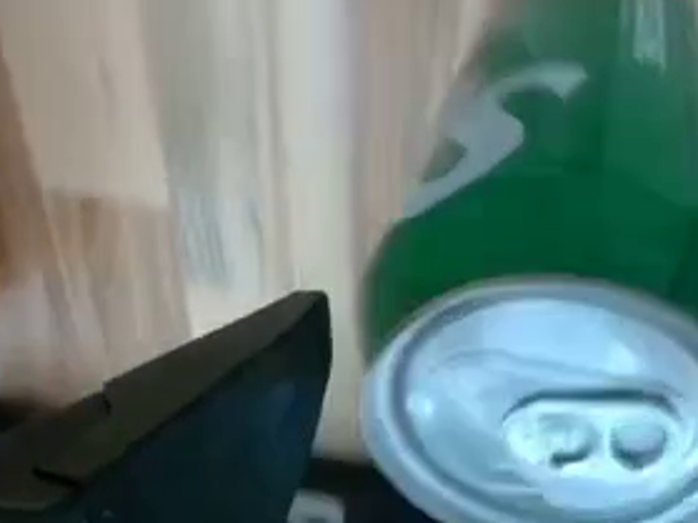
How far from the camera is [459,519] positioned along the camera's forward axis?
12.1cm

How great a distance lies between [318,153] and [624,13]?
11.3cm

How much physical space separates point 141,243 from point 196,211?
0.089 feet

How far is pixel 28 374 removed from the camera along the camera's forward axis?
0.353 meters

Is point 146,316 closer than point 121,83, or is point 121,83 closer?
point 121,83

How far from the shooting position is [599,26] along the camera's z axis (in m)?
0.152

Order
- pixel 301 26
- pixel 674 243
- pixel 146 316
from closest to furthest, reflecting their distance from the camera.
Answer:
1. pixel 674 243
2. pixel 301 26
3. pixel 146 316

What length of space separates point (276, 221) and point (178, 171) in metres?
0.033

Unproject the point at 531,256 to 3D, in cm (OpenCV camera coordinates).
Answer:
(2.3, -0.1, 10.1)

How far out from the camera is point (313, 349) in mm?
107

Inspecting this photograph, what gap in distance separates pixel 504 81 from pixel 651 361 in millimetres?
63

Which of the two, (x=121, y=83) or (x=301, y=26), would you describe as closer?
(x=301, y=26)

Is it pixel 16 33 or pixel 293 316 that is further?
pixel 16 33

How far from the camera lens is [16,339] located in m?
0.341

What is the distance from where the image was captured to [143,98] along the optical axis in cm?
25.5

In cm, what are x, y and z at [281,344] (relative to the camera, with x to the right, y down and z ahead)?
(-0.7, 0.9, 9.5)

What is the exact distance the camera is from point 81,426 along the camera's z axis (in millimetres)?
77

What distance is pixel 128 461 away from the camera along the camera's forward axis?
0.233ft

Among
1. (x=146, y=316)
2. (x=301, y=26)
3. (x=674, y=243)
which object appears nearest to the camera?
(x=674, y=243)

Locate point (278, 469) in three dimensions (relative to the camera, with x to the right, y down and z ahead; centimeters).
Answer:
(-0.7, 2.3, 9.8)

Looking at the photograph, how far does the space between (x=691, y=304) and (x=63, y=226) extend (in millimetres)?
243

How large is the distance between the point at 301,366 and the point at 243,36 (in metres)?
0.152

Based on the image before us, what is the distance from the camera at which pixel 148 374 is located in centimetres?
8.8
